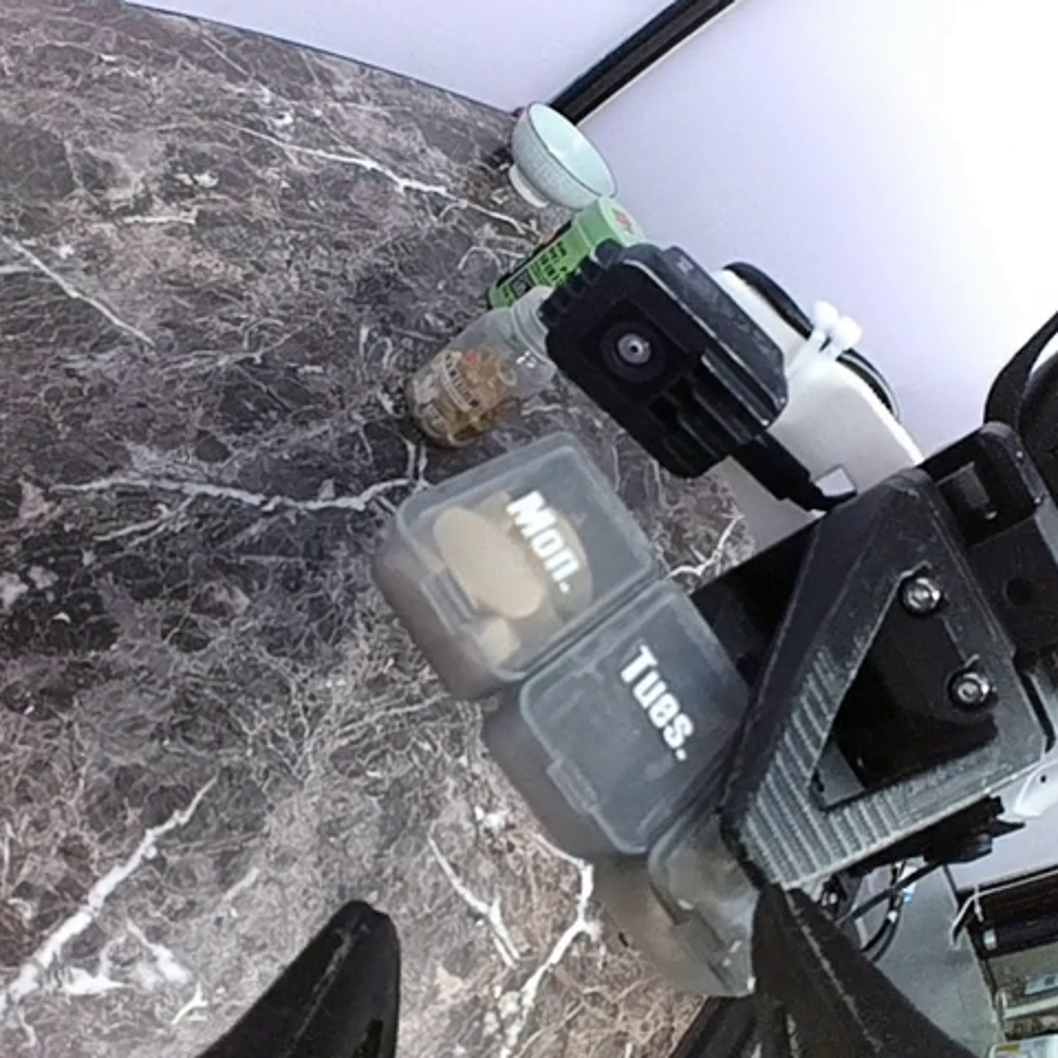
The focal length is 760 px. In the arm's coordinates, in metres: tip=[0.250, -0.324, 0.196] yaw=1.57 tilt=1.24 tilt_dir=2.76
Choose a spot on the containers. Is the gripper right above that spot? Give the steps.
Containers: pixel (578, 662)
Where the gripper would land: (156, 946)
Error right in the picture ≈ -0.008 m, ignoring height (the point only appears right of the landing spot because of the viewpoint)
Error up in the picture ≈ 0.035 m
Picture right, in the arm's axes = (cos(yaw), sin(yaw)) = (cos(1.57), sin(1.57)) = (0.001, 1.000)
Picture up, in the arm's axes = (-sin(yaw), cos(yaw)) = (-1.000, 0.001)
Move = error right · picture right + error up · picture up = -0.008 · (0.001, 1.000) + 0.035 · (-1.000, 0.001) = (-0.035, -0.008) m
New position = tip + move = (0.250, -0.324) + (-0.035, -0.008) = (0.215, -0.332) m
Length of the move = √((-0.035)² + (-0.008)²) = 0.036 m
Lined up (within 0.02 m)? 0.036 ≥ 0.02, so no
